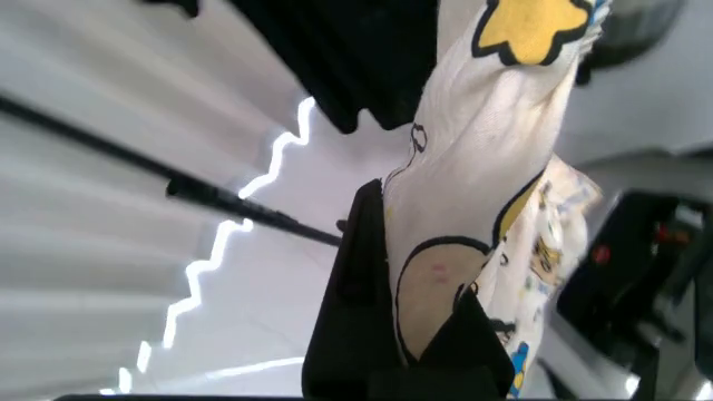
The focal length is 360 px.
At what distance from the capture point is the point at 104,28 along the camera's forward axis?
0.74 m

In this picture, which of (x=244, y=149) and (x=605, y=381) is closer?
(x=605, y=381)

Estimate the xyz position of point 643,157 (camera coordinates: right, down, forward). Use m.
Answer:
(0.552, -0.086, 0.685)

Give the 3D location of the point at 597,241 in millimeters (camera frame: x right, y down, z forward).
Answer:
(454, 73, 671)

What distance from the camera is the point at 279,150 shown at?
1394 millimetres

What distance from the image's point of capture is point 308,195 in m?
1.30

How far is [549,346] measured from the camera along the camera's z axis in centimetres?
66.9

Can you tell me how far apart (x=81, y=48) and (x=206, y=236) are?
2.499 feet

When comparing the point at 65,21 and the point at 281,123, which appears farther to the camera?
the point at 281,123

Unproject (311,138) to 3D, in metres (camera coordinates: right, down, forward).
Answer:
(-0.166, -0.241, 1.369)

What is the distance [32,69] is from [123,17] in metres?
0.20

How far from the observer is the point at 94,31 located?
731 mm

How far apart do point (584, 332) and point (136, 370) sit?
1442 mm

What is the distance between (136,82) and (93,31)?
0.14 meters

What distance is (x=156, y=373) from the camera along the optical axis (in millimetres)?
1309

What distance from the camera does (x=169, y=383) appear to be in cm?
127.9

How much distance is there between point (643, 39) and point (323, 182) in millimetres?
933

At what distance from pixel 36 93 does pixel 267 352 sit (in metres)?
0.91

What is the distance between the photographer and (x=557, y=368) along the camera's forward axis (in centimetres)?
65.8

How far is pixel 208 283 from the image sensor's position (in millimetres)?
1336
